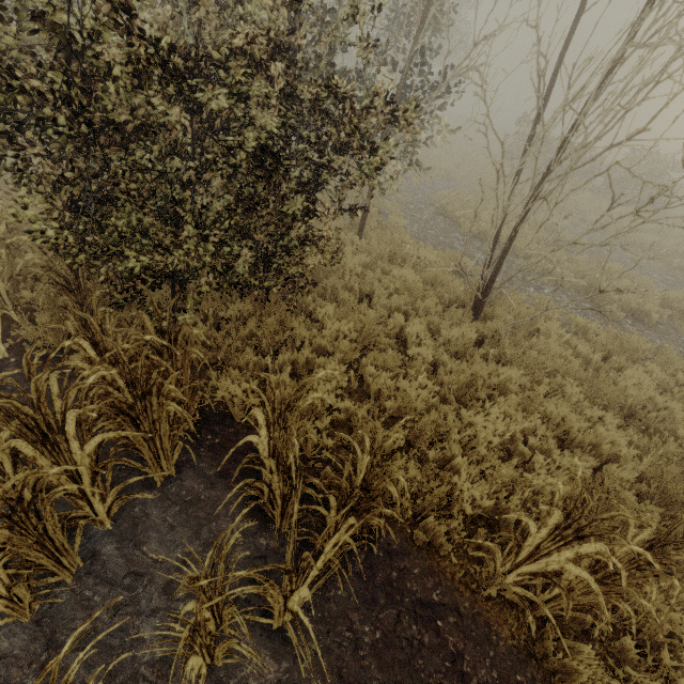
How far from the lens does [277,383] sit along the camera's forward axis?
4.62 metres

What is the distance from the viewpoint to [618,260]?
1314 cm

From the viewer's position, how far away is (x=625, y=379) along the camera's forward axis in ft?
19.1

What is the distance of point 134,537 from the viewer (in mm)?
3176

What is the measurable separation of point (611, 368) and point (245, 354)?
274 inches

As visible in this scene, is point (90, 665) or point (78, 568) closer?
point (90, 665)

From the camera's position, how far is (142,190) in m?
3.79

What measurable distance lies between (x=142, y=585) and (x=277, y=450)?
5.18 feet

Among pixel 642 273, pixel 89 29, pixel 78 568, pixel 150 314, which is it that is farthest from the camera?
pixel 642 273

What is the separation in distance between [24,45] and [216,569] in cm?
462

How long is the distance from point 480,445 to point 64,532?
13.4ft

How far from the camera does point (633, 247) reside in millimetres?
15156

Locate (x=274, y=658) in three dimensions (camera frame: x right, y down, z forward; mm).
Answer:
(-540, 2521, 2721)

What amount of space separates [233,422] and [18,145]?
10.8 feet

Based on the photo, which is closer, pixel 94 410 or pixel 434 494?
pixel 94 410

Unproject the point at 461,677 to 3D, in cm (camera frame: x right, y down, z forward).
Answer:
(99, 278, 284)

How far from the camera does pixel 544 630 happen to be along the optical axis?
9.85 feet

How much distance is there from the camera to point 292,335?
530 centimetres

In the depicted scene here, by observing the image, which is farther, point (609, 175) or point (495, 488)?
point (609, 175)

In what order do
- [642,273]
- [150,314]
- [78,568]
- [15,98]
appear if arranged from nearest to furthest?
[15,98] < [78,568] < [150,314] < [642,273]

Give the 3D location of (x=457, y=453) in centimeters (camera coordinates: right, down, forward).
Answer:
(141, 136, 416)

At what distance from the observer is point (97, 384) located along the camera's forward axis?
2.51 metres

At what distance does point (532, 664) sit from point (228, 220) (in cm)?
537
